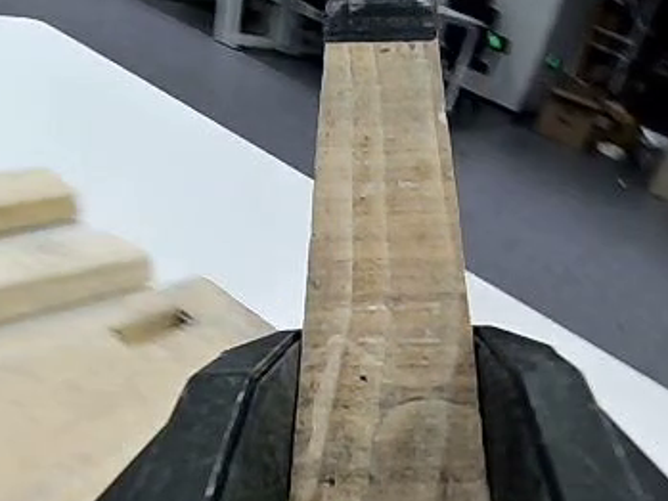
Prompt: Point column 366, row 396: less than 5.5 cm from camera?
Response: Nope.

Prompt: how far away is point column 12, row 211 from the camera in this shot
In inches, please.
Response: About 13.6 in.

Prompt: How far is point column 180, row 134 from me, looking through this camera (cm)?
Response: About 57.0 cm.

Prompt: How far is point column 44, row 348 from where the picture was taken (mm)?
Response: About 243 mm.

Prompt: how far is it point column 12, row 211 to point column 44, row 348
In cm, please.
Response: About 13.4 cm.

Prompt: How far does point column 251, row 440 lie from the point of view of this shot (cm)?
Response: About 6.9 cm.

